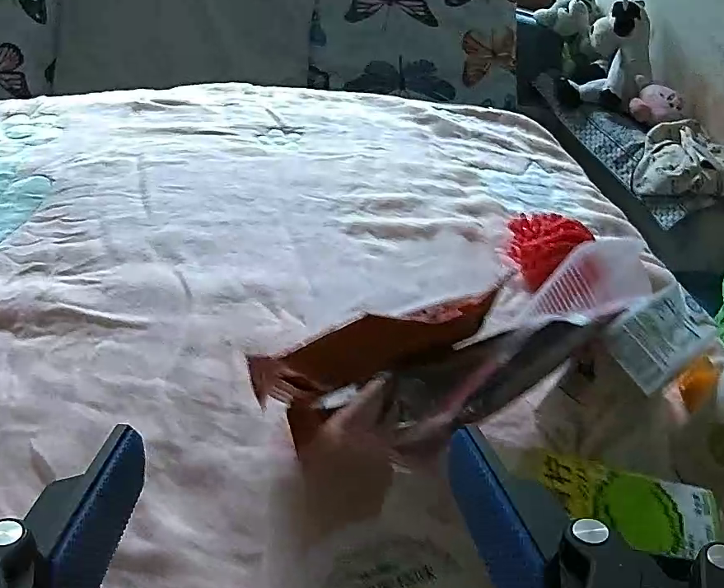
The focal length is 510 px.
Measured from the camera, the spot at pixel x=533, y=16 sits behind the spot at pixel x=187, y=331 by 40 inches.
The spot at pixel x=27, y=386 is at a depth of 8 inches.
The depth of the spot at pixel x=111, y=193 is 13 inches.
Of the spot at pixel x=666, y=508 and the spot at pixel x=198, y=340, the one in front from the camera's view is the spot at pixel x=666, y=508.
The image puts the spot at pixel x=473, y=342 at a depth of 7 inches.
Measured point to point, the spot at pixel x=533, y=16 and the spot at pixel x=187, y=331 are 57 inches apart.
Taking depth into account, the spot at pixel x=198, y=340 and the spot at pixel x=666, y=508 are 9 inches apart.
